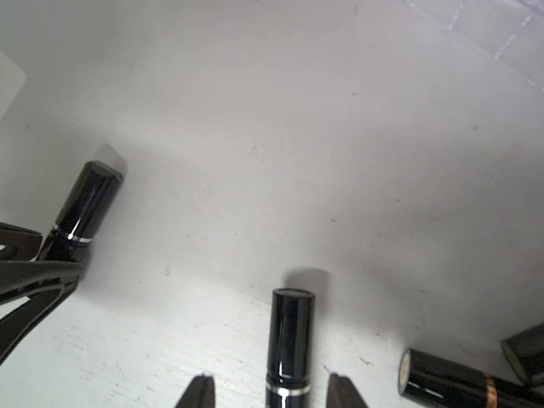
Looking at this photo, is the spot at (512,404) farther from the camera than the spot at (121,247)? no
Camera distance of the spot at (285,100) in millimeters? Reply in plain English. Estimated at 177 mm.
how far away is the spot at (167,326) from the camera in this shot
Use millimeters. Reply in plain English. The camera is 182 mm from the spot at (167,326).
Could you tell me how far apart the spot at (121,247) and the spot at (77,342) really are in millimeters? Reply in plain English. Roughly 57 mm in a straight line.
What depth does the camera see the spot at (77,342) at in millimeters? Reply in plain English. I'd say 193 mm.
